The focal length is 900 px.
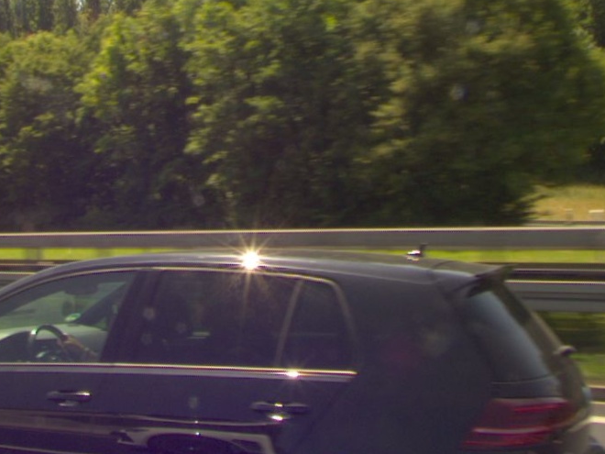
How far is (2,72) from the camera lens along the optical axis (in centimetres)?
5037

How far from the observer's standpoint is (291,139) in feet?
117

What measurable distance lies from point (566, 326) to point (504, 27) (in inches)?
1196

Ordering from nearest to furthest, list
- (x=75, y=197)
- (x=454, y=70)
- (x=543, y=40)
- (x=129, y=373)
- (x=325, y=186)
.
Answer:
(x=129, y=373) → (x=454, y=70) → (x=543, y=40) → (x=325, y=186) → (x=75, y=197)

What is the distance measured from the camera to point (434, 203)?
1330 inches

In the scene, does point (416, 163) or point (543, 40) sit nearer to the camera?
point (416, 163)

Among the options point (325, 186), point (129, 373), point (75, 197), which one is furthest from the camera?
point (75, 197)

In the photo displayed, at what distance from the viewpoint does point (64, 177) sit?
159 feet

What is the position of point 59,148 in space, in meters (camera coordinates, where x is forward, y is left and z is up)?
(47.33, 13.11, 4.13)

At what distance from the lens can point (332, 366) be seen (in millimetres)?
3371

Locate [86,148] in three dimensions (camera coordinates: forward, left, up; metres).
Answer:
(48.69, 11.90, 4.21)

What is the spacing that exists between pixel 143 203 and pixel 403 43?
16.6 metres

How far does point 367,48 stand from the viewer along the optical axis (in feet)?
114

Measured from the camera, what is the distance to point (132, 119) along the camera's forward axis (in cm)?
4395

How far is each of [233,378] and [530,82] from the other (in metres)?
29.9

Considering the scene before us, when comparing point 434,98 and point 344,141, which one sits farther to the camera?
point 344,141

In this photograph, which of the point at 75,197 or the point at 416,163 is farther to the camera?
the point at 75,197

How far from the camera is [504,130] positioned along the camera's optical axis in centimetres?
3200

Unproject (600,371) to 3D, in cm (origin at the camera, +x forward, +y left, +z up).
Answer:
(312, -92, -44)

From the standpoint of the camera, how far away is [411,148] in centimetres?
3200

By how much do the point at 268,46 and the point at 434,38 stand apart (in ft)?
24.4

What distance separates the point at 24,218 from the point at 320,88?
23.0m

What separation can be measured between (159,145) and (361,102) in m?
11.5
